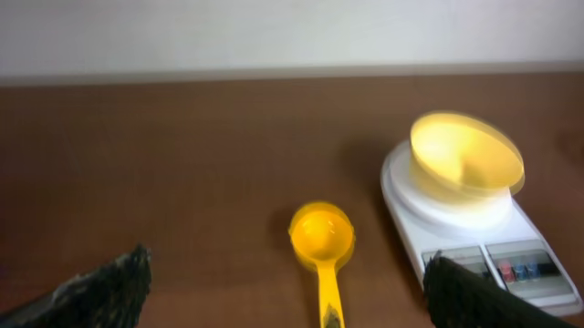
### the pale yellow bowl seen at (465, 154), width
12.4cm

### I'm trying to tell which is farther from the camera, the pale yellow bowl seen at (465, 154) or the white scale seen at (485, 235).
The pale yellow bowl

